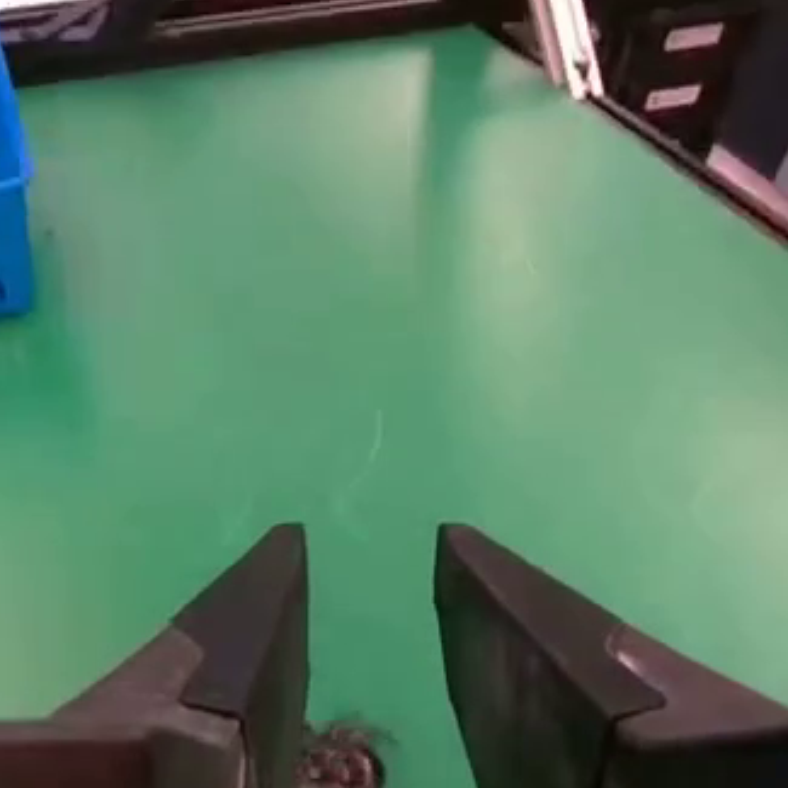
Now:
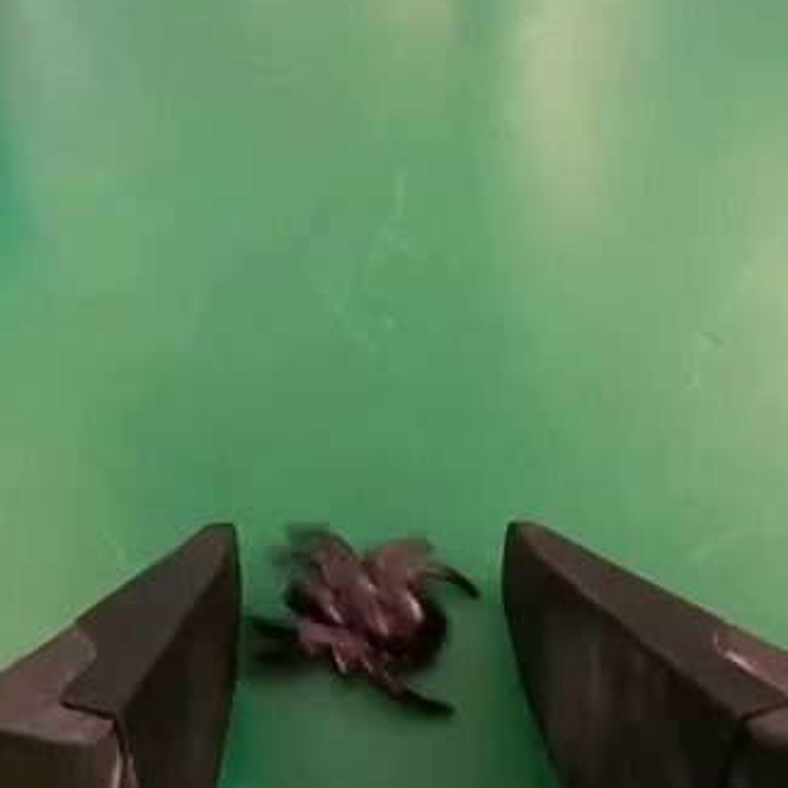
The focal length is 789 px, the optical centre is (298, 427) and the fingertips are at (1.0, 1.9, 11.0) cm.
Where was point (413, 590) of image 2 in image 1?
[362, 749]
